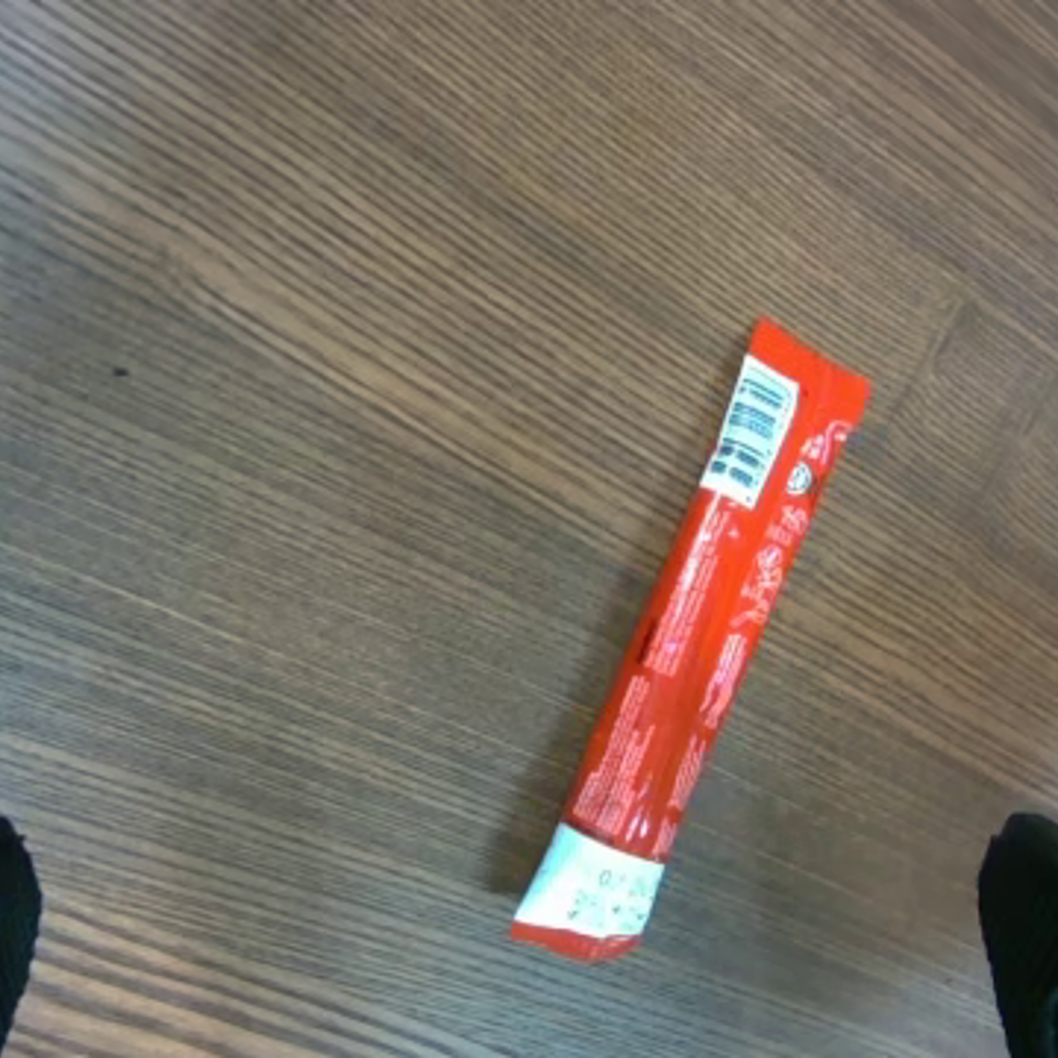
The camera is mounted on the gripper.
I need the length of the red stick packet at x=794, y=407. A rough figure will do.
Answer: 6 inches.
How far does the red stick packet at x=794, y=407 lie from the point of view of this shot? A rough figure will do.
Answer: 9 inches.
